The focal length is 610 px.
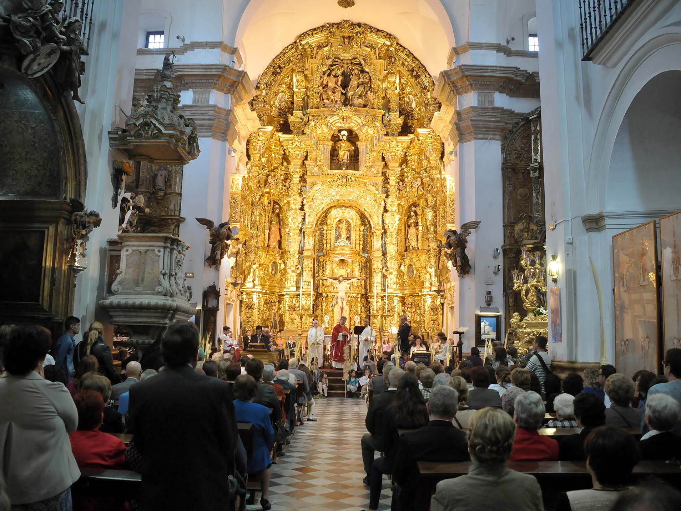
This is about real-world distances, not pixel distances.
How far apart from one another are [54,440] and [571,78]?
1054 cm

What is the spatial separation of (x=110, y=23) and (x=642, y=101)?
8039 mm

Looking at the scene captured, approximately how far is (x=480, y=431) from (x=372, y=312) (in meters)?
21.3

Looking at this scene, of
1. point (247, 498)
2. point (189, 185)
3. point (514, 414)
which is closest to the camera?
point (514, 414)

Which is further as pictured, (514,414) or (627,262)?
(627,262)

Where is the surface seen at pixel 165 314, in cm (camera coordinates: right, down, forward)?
(-228, 76, 790)

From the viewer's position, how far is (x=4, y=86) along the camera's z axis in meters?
7.29

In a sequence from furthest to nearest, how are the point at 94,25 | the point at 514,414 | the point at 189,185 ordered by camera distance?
the point at 189,185 → the point at 94,25 → the point at 514,414

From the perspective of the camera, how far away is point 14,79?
7.14 m

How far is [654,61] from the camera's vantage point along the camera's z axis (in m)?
8.54

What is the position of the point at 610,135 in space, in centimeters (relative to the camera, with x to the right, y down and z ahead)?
(433, -193, 987)

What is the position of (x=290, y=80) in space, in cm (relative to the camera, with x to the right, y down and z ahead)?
(-198, -690, 2411)

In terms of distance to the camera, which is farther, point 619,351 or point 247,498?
point 619,351

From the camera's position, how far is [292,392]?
9.17 m

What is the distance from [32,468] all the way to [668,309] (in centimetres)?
761

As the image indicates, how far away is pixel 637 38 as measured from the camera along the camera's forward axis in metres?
8.86

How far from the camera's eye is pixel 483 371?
225 inches

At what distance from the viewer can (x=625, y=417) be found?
14.5 feet

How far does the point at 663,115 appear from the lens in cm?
946

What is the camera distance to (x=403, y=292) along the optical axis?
23.9 m

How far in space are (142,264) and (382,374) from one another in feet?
12.1

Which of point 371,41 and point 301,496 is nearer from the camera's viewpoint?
point 301,496

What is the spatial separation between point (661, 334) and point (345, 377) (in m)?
10.3
